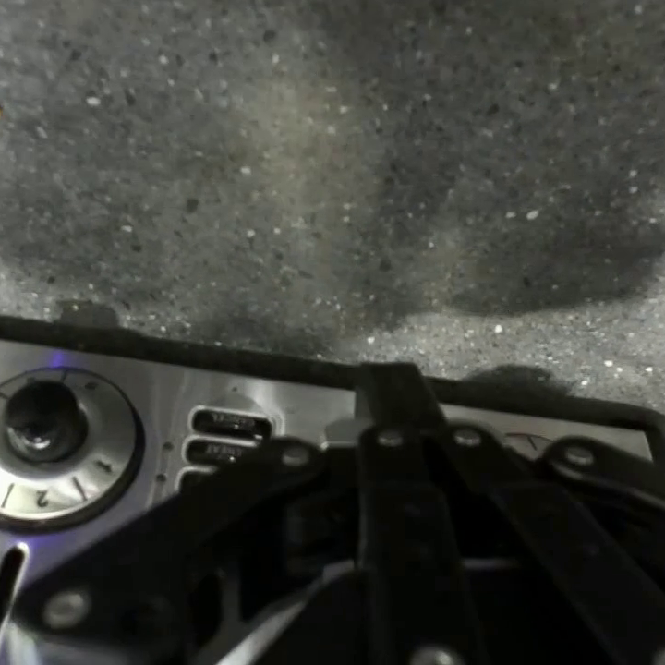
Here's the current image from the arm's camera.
Check whether the black knob measures more than 0.05m from side to side.

No.

So how far away from us is the buttons in this picture? Roughly is fine.

0.21m, roughly.

Determine the distance from the black knob located at (45, 419) to the buttons located at (230, 425). Roughly is fine.

0.06m or so.

